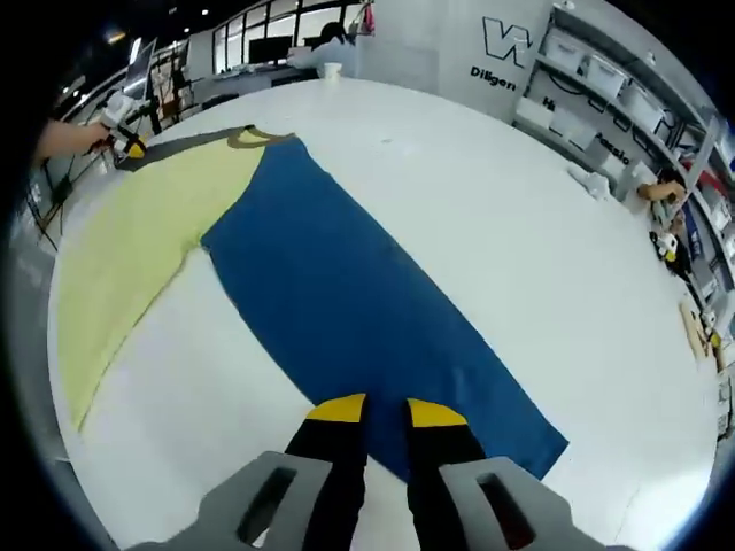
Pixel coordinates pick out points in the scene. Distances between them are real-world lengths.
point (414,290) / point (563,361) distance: 13.2 centimeters
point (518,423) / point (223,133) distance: 55.7 centimeters
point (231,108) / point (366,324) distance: 71.2 centimeters
